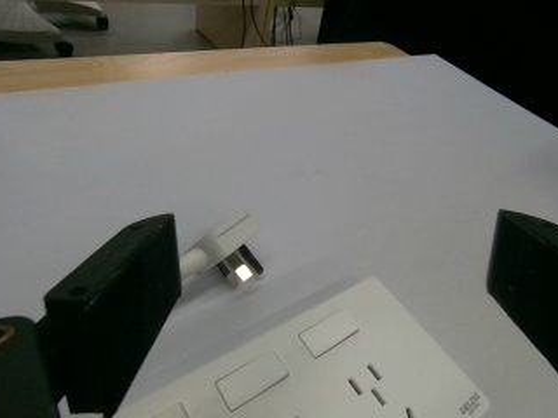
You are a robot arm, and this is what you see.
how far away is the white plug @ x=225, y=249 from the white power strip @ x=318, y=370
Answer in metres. 0.074 m
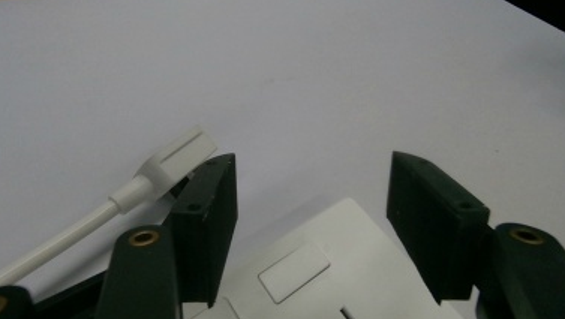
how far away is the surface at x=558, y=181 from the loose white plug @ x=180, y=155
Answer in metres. 0.262 m
